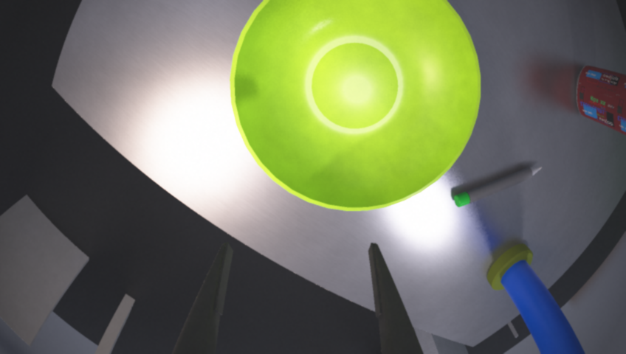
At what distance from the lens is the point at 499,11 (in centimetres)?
15.0

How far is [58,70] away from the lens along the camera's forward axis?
0.153 m

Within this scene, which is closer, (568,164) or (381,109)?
(381,109)

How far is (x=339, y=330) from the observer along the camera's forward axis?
141.1 centimetres

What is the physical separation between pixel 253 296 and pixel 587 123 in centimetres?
146.1

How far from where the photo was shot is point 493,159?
8.61 inches

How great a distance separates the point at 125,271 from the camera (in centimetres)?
115.9

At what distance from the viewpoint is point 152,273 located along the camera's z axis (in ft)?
3.779

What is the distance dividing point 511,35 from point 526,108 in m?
0.082

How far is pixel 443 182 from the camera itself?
229 millimetres

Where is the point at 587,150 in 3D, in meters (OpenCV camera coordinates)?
(0.438, -0.042, 0.215)

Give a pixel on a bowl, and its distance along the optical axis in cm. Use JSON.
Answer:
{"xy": [355, 96], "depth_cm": 18.7}

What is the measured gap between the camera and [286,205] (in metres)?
0.234

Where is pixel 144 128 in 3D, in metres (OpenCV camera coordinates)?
(-0.160, -0.046, 0.194)

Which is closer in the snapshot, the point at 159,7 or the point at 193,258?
the point at 159,7

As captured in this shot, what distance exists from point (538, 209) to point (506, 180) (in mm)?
129

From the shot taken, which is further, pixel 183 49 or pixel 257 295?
pixel 257 295

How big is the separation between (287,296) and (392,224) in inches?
45.45
